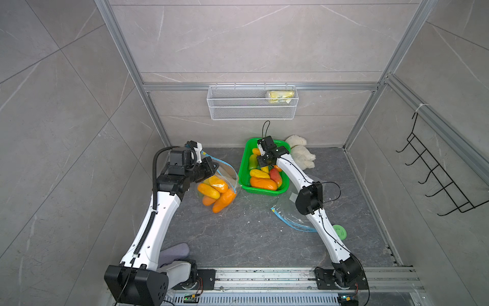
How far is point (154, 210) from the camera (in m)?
0.459
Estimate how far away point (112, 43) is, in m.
0.769
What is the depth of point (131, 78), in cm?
87.8
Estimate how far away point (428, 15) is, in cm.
70.7
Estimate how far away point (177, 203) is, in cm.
50.5
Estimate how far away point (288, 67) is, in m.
0.873
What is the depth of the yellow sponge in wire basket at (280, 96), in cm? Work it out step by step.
Real size ~ 11.6 cm
Edge pixels: (268, 96), (293, 96)
Size in the image = 293 - 268 = 25 px
Focal length ~ 190 px
Depth = focal length * real size / size in the image = 190 * 11.6 / 25 = 88.2 cm
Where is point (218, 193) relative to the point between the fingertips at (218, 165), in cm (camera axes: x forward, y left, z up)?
12.4, 2.3, -13.7
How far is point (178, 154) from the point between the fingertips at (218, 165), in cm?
23.0
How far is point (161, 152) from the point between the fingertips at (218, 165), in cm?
23.1
